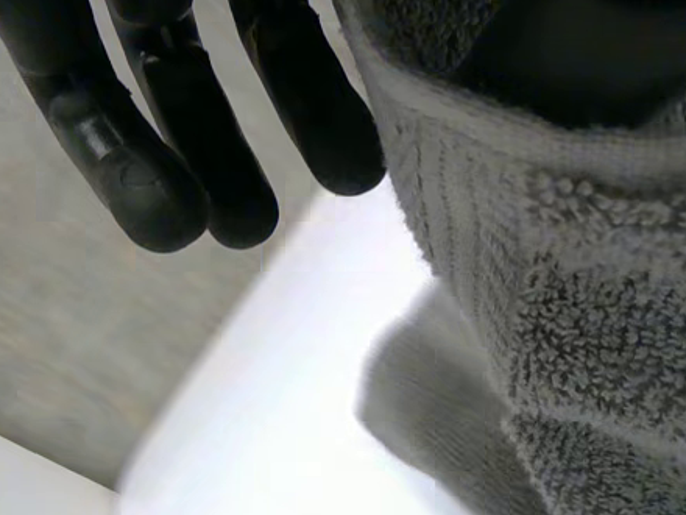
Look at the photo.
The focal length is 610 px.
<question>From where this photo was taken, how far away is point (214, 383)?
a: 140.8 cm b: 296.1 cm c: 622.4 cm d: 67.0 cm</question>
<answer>d</answer>
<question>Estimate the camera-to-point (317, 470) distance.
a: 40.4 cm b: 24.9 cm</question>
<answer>a</answer>
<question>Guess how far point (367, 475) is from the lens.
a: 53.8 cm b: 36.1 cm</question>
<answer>b</answer>
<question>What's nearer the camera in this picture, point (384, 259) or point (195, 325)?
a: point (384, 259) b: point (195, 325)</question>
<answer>a</answer>
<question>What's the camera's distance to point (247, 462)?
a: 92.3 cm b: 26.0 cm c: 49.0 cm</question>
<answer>c</answer>
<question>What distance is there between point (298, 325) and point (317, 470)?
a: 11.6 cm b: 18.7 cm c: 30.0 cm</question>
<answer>b</answer>
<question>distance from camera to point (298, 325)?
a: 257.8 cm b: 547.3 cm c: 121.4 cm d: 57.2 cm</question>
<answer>d</answer>
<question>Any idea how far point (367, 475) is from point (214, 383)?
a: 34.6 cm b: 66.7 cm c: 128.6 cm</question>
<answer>a</answer>
